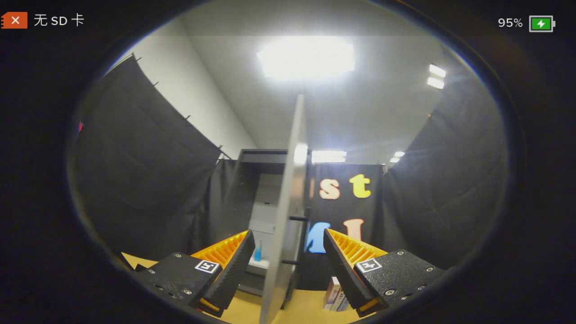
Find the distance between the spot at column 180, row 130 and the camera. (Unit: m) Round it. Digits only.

1.1

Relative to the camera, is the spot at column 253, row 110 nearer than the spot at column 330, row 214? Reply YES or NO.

NO

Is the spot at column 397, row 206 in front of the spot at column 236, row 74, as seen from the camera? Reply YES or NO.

YES

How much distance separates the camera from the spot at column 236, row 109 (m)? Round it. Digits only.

2.3

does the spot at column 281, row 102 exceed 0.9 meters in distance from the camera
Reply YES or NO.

YES

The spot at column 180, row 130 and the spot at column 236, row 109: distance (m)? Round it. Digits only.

1.5

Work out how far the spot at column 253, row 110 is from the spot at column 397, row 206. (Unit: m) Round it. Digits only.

2.6

